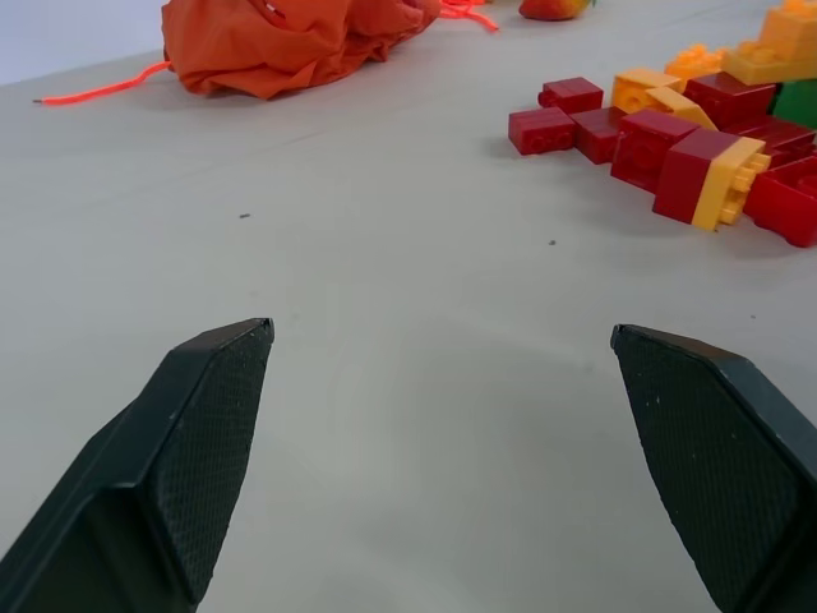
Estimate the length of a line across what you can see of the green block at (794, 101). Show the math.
True size ~ 2.0 cm
Edge pixels: (794, 82), (794, 121)
Size in the image = 121 - 82 = 39 px
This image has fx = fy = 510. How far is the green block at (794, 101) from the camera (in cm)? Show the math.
Depth = focal length * true size / size in the image = 510 * 2.0 / 39 = 26.2 cm
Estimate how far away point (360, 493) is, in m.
0.14
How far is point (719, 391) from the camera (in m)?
0.07
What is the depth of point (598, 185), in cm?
26.4
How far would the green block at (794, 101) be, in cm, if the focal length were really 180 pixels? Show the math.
Depth = focal length * true size / size in the image = 180 * 2.0 / 39 = 9.2 cm
